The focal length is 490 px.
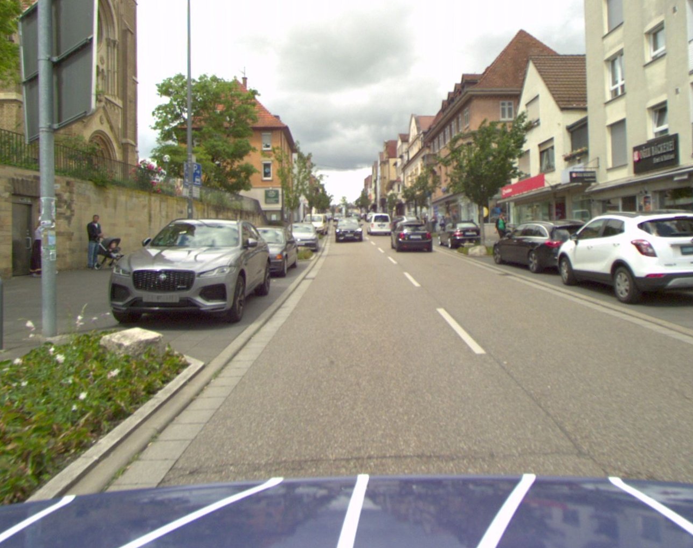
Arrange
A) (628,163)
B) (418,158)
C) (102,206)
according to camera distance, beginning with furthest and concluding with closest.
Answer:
(418,158), (628,163), (102,206)

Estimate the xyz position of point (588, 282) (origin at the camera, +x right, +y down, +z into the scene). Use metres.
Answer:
(5.80, 0.19, 11.60)

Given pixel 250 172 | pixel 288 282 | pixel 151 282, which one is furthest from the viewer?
pixel 250 172

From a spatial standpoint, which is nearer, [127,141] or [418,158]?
[127,141]

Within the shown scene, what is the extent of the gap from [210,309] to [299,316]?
220cm

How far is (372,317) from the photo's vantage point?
27.1ft

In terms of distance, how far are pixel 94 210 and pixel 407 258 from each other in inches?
440

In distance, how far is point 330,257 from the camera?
74.2 ft

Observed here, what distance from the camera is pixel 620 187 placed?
18.8 m

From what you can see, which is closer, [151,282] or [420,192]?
[151,282]

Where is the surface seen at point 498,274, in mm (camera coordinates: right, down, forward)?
(4394, -11, 14038)

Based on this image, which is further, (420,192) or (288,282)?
(420,192)

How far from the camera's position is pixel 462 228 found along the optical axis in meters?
24.0

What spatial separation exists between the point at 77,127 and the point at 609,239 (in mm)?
9146

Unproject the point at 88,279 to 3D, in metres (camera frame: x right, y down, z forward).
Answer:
(-7.17, 0.11, 14.07)

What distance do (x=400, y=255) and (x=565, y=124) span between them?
435 inches

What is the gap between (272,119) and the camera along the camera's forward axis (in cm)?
5250

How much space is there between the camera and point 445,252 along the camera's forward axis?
878 inches

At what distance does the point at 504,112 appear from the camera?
1346 inches

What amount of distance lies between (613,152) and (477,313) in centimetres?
1520

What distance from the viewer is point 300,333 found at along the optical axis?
776cm

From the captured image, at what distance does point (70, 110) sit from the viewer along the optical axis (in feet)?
20.8

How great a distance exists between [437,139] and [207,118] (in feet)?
72.3
